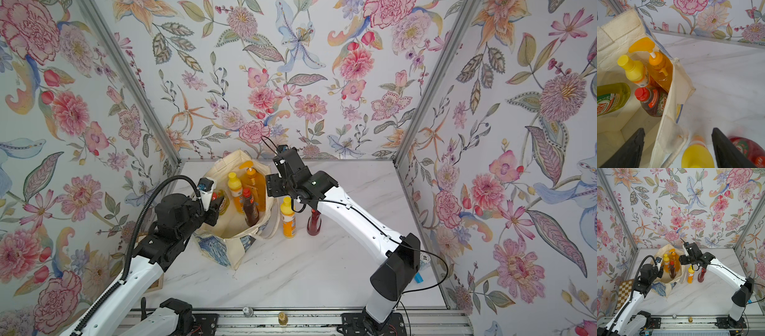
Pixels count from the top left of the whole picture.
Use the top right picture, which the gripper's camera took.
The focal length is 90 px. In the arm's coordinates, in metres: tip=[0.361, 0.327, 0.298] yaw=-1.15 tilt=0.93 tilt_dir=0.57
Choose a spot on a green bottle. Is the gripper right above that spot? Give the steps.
Green bottle: at (600, 102)
Going straight down, the gripper lands at: (693, 130)
Error right in the image ~ -0.177 m
Error up in the image ~ 0.051 m
Image right, in the arm's axes = (cos(yaw), sin(yaw)) = (cos(-1.15), sin(-1.15)) = (0.408, -0.913)
Image up, in the arm's axes = (-sin(yaw), cos(yaw)) = (0.913, 0.408)
Move = error right * image right + error up * image up = -0.177 * (0.408, -0.913) + 0.051 * (0.913, 0.408) = (-0.026, 0.182) m
Target = tip + move = (0.361, 0.327) + (-0.026, 0.182) = (0.335, 0.509) m
Length of the move = sqrt((-0.026)**2 + 0.182**2) = 0.184 m
Lined up (within 0.02 m)? 0.184 >= 0.02, so no
